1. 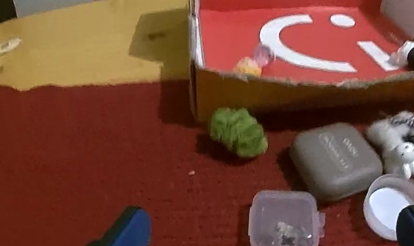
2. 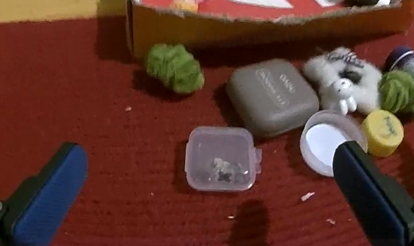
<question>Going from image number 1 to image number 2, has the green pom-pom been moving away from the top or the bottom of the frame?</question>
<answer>the bottom</answer>
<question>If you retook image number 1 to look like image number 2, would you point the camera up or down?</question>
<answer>down</answer>
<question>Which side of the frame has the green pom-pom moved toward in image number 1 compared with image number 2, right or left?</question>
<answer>right</answer>
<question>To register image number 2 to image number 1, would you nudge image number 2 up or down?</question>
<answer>down</answer>
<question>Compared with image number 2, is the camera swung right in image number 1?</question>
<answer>no</answer>
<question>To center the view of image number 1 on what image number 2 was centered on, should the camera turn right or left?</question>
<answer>right</answer>
